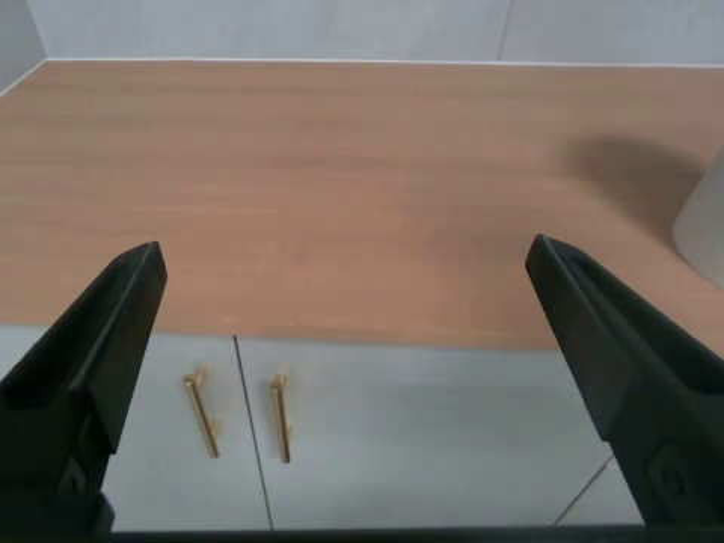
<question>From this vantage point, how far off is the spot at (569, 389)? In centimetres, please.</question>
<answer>48.3 centimetres</answer>
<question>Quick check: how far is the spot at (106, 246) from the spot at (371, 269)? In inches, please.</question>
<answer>10.0 inches</answer>
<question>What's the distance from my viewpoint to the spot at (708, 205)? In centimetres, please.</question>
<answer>46.2 centimetres</answer>
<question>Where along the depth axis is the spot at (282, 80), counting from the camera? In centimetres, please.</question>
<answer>78.6 centimetres</answer>
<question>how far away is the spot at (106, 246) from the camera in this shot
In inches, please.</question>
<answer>17.8 inches</answer>
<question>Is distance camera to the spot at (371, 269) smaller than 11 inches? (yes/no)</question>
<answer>no</answer>
